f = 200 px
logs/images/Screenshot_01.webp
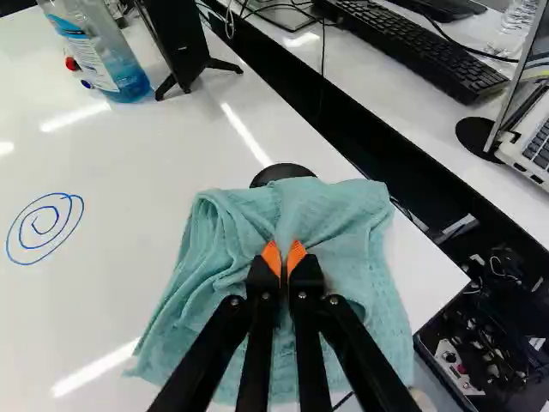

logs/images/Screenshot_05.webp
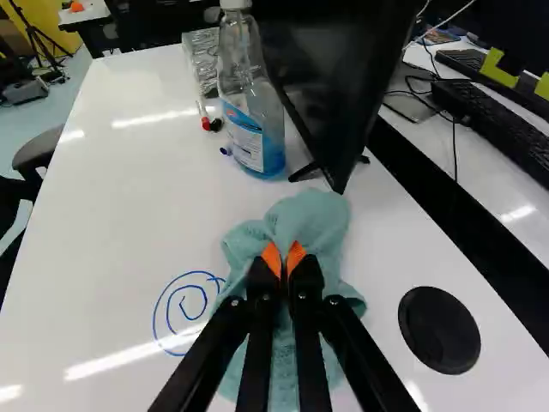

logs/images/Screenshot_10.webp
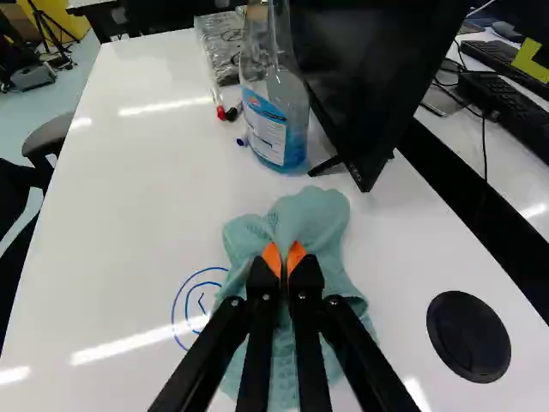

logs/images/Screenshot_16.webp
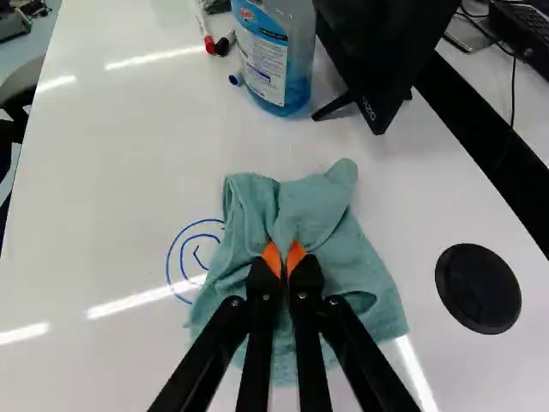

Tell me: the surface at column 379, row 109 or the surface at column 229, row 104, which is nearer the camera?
surface at column 379, row 109

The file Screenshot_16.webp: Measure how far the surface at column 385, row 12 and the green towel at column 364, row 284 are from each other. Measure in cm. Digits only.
23.9

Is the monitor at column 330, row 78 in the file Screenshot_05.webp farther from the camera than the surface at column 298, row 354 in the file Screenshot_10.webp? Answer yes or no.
yes

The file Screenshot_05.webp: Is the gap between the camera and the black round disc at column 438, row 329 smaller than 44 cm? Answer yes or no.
yes

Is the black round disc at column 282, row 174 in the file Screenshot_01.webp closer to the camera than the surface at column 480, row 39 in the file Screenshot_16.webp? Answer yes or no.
yes

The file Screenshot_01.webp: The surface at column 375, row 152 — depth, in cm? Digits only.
31.3

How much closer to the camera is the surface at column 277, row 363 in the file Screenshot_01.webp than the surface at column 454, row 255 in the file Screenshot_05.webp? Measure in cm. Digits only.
12.4

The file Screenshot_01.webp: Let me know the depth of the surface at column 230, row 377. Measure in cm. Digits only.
15.3

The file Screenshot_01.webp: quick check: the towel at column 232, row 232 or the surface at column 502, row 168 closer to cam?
towel at column 232, row 232

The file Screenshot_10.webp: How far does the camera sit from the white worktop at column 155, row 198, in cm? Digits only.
31.7

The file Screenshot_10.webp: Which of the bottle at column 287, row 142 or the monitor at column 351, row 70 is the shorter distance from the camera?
monitor

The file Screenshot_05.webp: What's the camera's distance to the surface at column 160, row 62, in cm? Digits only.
62.5

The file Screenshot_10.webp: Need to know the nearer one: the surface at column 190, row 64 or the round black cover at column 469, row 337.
round black cover at column 469, row 337

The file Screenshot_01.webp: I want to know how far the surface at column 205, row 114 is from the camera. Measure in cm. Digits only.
31.5

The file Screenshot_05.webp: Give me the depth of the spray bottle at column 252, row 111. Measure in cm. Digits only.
26.6

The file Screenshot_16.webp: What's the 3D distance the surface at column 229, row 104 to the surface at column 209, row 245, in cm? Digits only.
21.4

